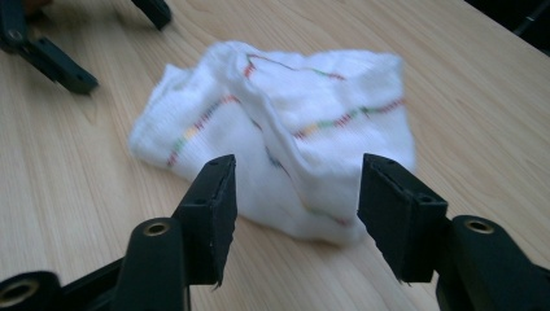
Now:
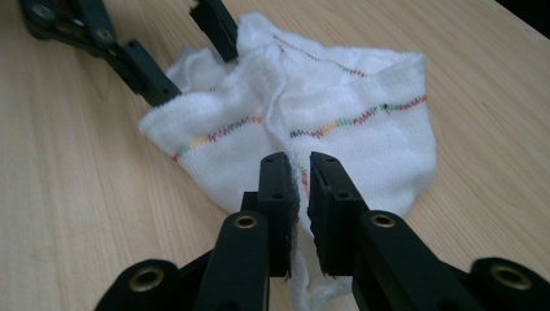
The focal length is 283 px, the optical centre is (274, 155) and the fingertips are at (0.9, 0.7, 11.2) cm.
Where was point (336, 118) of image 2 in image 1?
[318, 119]
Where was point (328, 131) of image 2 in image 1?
[310, 132]
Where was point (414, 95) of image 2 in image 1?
[393, 98]
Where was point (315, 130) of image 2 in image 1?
[298, 130]
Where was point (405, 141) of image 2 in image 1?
[385, 143]
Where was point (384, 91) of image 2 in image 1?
[363, 94]
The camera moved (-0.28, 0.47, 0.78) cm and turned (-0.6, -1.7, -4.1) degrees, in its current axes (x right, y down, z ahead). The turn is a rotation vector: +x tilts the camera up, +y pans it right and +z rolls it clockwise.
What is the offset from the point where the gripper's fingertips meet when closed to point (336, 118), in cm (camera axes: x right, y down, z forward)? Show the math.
Same point in image 1: (318, 119)
Lens distortion: small
With the camera's turn undone = (318, 119) rotated by (0.6, 1.7, 4.1) degrees = (329, 119)
Disparity in x = 329 - 336 = -7 px, too small to triangulate
Estimated depth ≈ 19.0 cm
Right of the camera = (x - centre x) * depth / focal length = (336 - 274) * 19.0 / 283 = 4.2 cm
Down from the camera = (y - centre y) * depth / focal length = (118 - 155) * 19.0 / 283 = -2.5 cm
From the fingertips = (right, down, depth) - fingertips = (4.2, -2.5, 19.0) - (0.9, 0.7, 11.2) = (3.3, -3.2, 7.8) cm
Is that point where the fingertips would close? no
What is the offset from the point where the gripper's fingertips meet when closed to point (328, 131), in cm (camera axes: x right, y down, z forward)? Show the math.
Same point in image 1: (310, 132)
Lens distortion: small
With the camera's turn undone = (310, 132) rotated by (0.6, 1.7, 4.1) degrees = (320, 132)
Disparity in x = 320 - 328 = -8 px, too small to triangulate
Estimated depth ≈ 18.8 cm
Right of the camera = (x - centre x) * depth / focal length = (328 - 274) * 18.8 / 283 = 3.6 cm
Down from the camera = (y - centre y) * depth / focal length = (131 - 155) * 18.8 / 283 = -1.6 cm
From the fingertips = (right, down, depth) - fingertips = (3.6, -1.6, 18.8) - (0.9, 0.7, 11.2) = (2.7, -2.3, 7.6) cm
Is that point where the fingertips would close? no
